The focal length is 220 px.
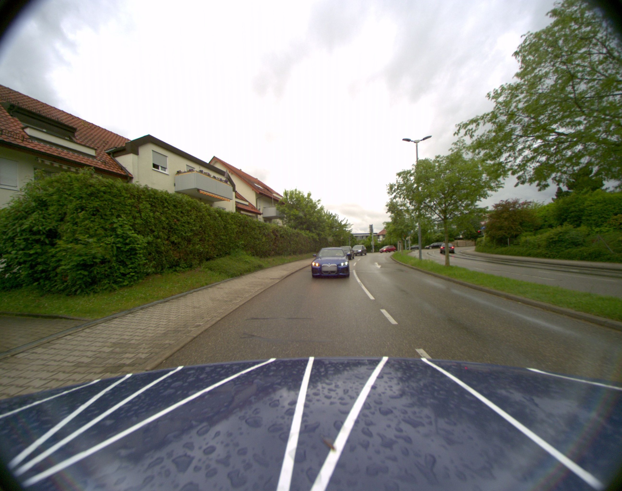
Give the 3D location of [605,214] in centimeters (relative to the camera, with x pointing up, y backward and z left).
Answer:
(242, -1582, -2123)

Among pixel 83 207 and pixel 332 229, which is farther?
pixel 332 229

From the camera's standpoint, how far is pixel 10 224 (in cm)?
581

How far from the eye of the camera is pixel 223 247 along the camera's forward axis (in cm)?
1218

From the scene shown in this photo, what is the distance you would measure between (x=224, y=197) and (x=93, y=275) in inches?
554

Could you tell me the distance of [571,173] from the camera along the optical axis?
4.75 meters

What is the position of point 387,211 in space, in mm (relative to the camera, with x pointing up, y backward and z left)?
(3972, -23932, -8261)

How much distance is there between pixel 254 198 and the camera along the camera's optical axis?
28.7 meters

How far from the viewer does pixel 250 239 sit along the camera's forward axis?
14539 millimetres

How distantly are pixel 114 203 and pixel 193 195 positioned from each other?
12467 millimetres

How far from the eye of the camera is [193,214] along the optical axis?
9.51m

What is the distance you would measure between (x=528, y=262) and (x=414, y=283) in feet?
44.5

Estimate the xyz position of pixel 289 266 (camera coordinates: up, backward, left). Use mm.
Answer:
(-1418, -16863, 1778)

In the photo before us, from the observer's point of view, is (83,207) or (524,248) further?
(524,248)

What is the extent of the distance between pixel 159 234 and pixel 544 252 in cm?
2518

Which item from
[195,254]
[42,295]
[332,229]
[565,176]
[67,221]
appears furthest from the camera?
[332,229]

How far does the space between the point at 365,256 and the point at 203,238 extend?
24613 millimetres

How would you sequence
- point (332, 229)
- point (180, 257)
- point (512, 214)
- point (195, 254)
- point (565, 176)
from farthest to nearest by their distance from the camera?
point (332, 229) > point (512, 214) > point (195, 254) > point (180, 257) > point (565, 176)

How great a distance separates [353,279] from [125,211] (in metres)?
9.15

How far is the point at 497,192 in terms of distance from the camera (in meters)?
9.23

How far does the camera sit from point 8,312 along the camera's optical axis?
563cm

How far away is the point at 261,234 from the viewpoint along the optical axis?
51.6 feet

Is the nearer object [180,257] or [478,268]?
[180,257]
